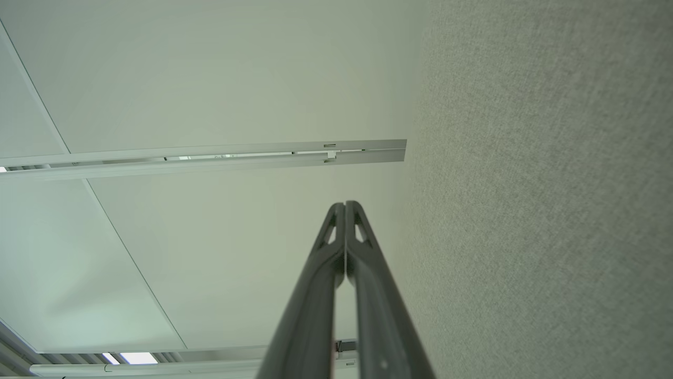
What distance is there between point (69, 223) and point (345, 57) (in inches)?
43.14

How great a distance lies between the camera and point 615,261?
11.3 cm

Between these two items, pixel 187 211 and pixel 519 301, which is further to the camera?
pixel 187 211

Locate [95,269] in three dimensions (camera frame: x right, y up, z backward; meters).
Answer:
(-0.966, -0.321, -0.992)

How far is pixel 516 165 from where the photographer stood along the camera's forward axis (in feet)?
0.56

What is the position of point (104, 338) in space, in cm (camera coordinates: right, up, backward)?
(-116.8, -75.2, -123.6)

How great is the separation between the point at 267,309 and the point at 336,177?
0.73 m

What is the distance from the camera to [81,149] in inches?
29.36

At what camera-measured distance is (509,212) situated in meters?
0.18

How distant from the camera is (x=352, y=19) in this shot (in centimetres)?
61.4

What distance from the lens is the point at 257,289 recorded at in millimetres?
1087

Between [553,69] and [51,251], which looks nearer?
[553,69]

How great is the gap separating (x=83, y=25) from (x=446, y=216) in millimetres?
904

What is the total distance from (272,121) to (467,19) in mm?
595

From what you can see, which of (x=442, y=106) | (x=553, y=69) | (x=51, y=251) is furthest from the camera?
(x=51, y=251)

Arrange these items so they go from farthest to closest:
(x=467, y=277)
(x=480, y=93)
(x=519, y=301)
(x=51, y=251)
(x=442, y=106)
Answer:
(x=51, y=251)
(x=442, y=106)
(x=467, y=277)
(x=480, y=93)
(x=519, y=301)

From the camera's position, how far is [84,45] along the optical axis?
2.004 feet

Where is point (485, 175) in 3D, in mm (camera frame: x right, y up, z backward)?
(116, 10, -203)

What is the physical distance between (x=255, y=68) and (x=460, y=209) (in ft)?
2.04

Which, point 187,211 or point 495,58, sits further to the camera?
point 187,211

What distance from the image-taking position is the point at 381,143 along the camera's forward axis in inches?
30.97

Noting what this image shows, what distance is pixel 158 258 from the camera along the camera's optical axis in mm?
978

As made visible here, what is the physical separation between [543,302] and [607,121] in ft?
0.35
